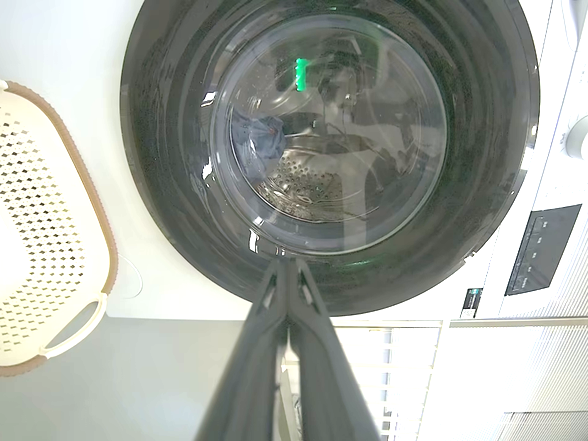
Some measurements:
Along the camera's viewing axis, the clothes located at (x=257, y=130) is 40.0 centimeters out.
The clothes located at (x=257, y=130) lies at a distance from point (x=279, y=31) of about 12.3 centimeters.
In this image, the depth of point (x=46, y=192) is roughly 40.5 centimeters.
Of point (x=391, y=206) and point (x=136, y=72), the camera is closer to point (x=136, y=72).
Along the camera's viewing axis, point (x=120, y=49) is 33.6 centimeters out.
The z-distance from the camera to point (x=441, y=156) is 35.6 centimeters.
